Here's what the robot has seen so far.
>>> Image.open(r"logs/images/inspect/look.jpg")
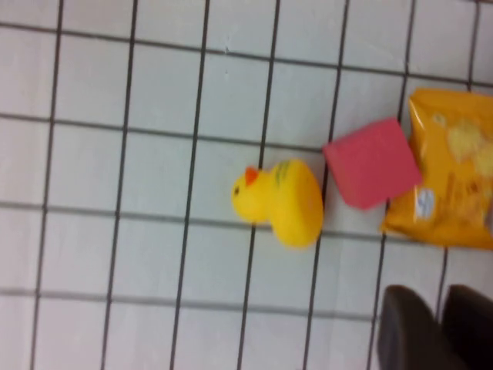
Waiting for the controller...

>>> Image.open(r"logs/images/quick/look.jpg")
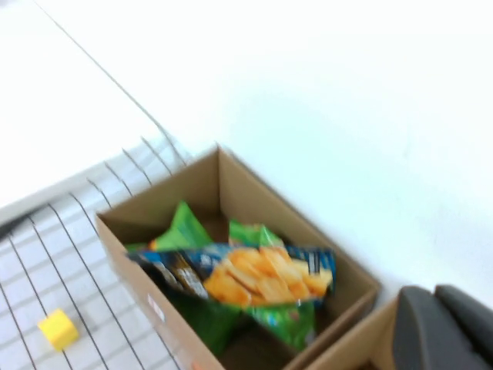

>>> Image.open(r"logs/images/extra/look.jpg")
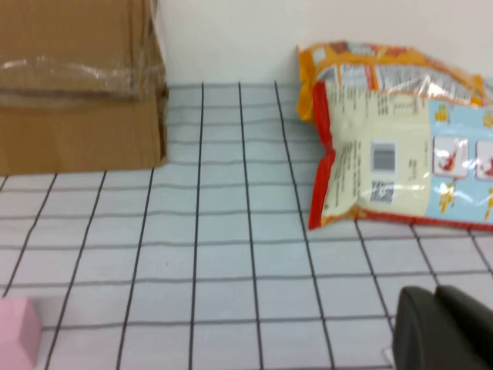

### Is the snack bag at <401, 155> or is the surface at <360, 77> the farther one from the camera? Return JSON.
{"estimate": "surface at <360, 77>"}

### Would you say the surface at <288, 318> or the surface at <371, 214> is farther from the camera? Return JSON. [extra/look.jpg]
{"estimate": "surface at <371, 214>"}

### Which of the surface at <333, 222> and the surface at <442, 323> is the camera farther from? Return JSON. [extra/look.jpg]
{"estimate": "surface at <333, 222>"}

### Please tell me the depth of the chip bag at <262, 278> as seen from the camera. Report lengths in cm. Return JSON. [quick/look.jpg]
{"estimate_cm": 51.9}

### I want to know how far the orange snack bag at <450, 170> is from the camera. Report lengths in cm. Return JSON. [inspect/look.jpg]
{"estimate_cm": 25.8}

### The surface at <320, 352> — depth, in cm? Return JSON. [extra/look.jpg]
{"estimate_cm": 33.8}

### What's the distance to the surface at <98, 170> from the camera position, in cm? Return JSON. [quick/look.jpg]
{"estimate_cm": 84.9}

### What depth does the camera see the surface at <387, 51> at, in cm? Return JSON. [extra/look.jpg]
{"estimate_cm": 54.3}

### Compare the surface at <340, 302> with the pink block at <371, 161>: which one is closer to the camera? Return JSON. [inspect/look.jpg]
{"estimate": "pink block at <371, 161>"}

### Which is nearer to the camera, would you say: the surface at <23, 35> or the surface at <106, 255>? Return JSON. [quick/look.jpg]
{"estimate": "surface at <106, 255>"}

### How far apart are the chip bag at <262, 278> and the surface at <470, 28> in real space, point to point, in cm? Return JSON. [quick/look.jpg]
{"estimate_cm": 31.2}

